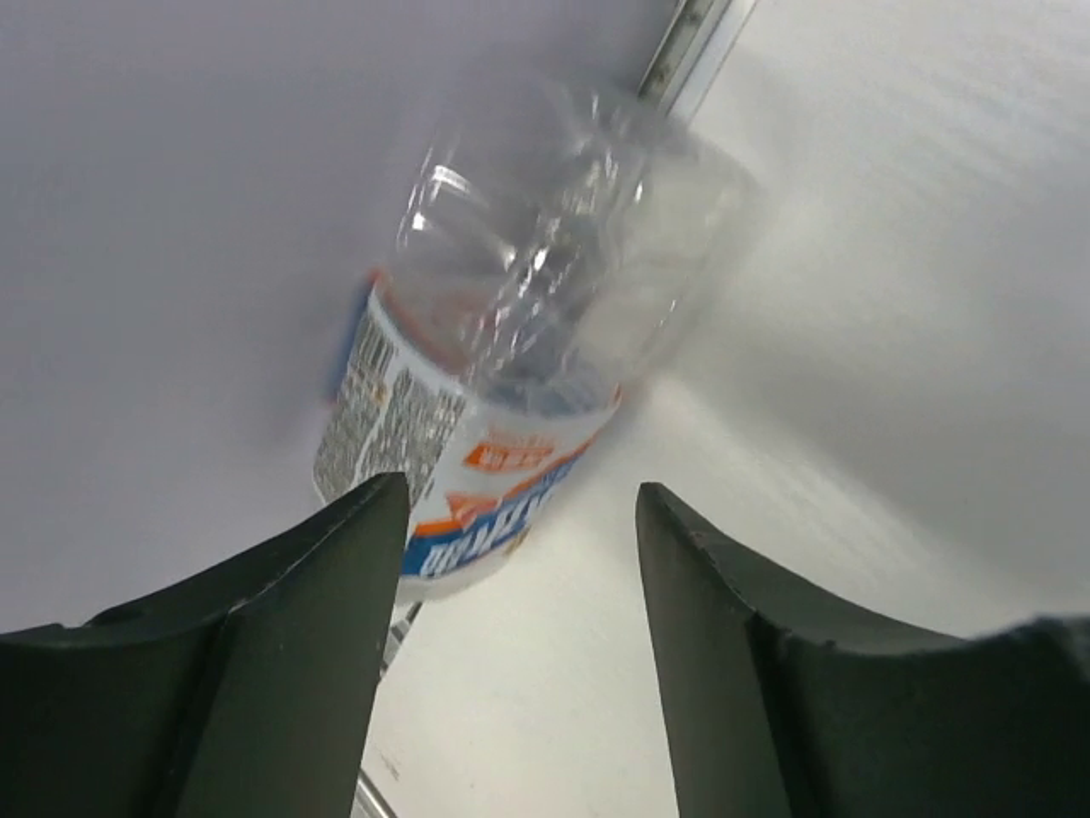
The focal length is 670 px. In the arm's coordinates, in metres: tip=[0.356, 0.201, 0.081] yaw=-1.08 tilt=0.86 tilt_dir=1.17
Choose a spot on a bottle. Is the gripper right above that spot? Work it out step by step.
Bottle: at (530, 290)
Spot straight below the gripper: (676, 421)
Gap right in the picture ≈ -0.039 m
Gap up in the picture ≈ 0.040 m
Picture right, in the arm's axes = (cos(yaw), sin(yaw)) = (cos(-1.08), sin(-1.08)) = (0.471, -0.882)
Picture up, in the arm's axes = (-sin(yaw), cos(yaw)) = (0.882, 0.471)
Move = gap right × picture right + gap up × picture up = -0.039 × (0.471, -0.882) + 0.040 × (0.882, 0.471) = (0.017, 0.053) m
New position = tip + move = (0.356, 0.201) + (0.017, 0.053) = (0.373, 0.254) m
Distance to move = √(0.017² + 0.053²) = 0.056 m
Lined up (within 0.02 m)? 0.056 ≥ 0.02, so no
